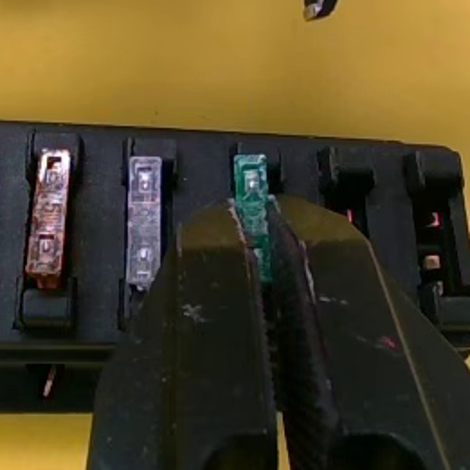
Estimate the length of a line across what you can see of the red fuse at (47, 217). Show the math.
Physical size ≈ 2.2 cm
Edge pixels: (42, 287), (53, 150)
Size in pixels = √((53 - 42)² + (287 - 150)²) = 137 px
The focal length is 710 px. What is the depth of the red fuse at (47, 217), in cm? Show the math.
Distance from the camera = focal length × physical size / size in pixels = 710 × 2.2 / 137 = 11.4 cm
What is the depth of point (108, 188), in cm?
11.8
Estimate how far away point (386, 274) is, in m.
0.073
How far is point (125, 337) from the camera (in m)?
0.068
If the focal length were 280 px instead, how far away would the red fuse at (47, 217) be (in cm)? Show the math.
Distance from the camera = focal length × physical size / size in pixels = 280 × 2.2 / 137 = 4.5 cm
